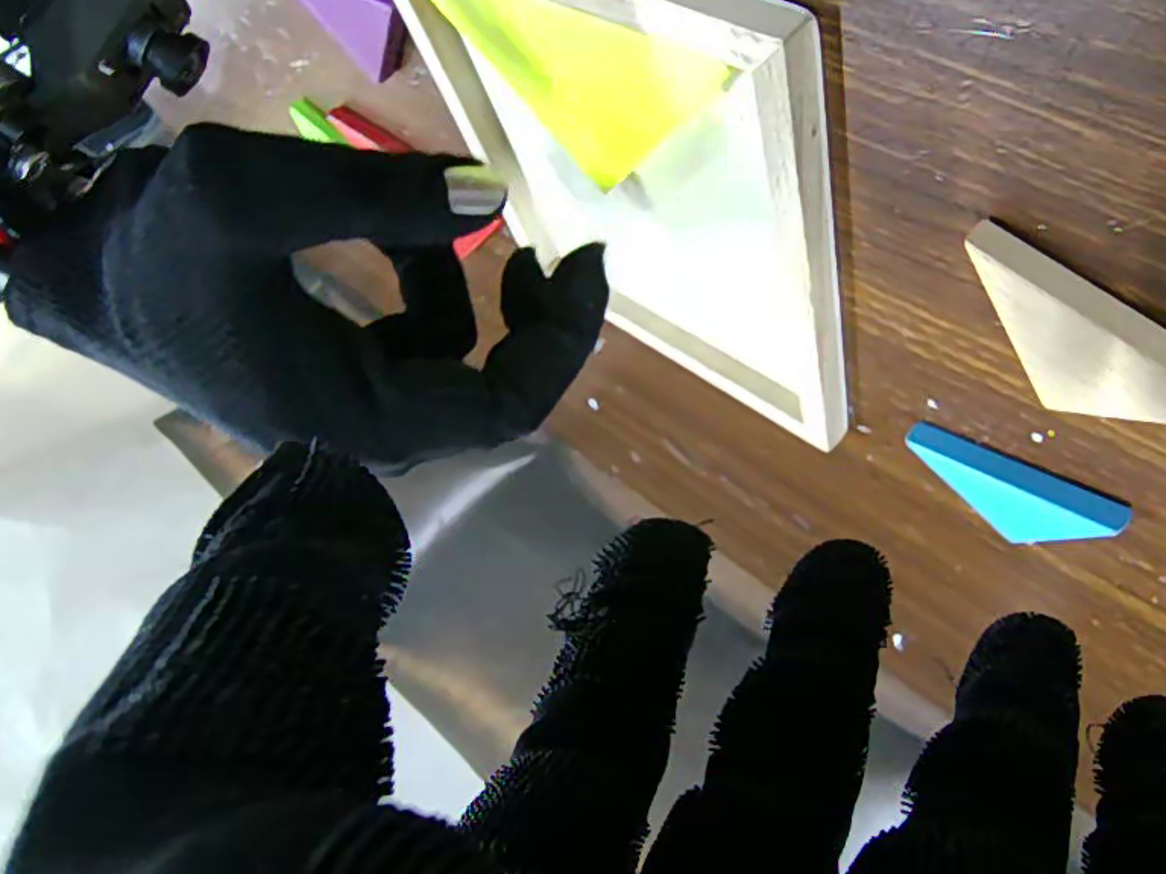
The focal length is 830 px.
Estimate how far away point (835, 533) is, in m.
0.399
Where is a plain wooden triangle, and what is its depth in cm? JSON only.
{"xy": [1110, 357], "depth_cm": 17.5}
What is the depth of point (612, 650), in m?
0.118
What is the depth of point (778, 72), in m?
0.174
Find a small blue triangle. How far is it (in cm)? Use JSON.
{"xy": [1014, 490], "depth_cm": 24.1}
